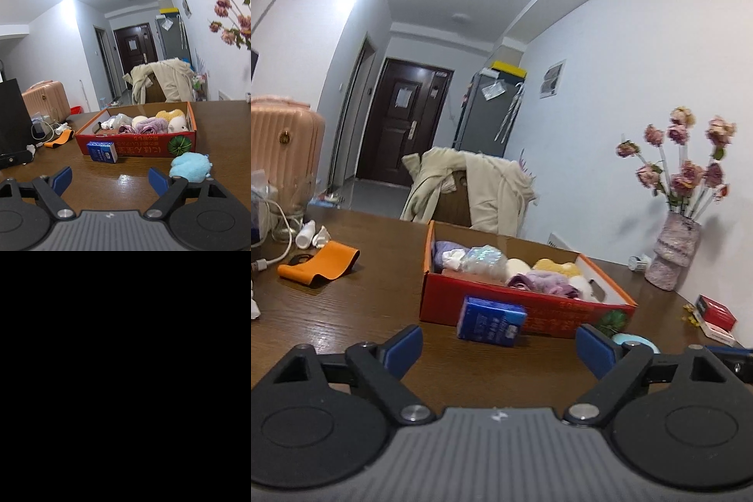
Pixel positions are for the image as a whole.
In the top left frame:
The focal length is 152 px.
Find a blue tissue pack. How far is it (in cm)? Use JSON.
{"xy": [102, 154], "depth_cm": 38.7}
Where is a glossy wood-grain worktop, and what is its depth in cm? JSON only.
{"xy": [130, 182], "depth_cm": 31.4}
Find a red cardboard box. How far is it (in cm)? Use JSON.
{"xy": [139, 148], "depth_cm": 37.0}
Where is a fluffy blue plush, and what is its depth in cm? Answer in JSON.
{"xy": [190, 166], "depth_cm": 25.5}
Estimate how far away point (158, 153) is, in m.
0.36
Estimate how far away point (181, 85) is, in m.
1.04
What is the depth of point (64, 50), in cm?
267.8
